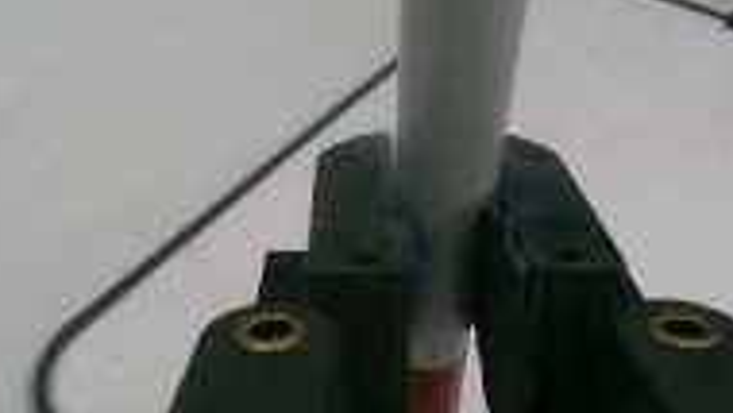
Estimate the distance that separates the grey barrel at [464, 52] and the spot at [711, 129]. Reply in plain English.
The direct distance between the grey barrel at [464, 52] and the spot at [711, 129] works out to 0.143m.
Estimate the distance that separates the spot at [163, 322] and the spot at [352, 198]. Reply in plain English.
The direct distance between the spot at [163, 322] and the spot at [352, 198] works out to 0.078m.
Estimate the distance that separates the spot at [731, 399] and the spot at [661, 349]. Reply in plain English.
The direct distance between the spot at [731, 399] and the spot at [661, 349] works out to 0.008m.
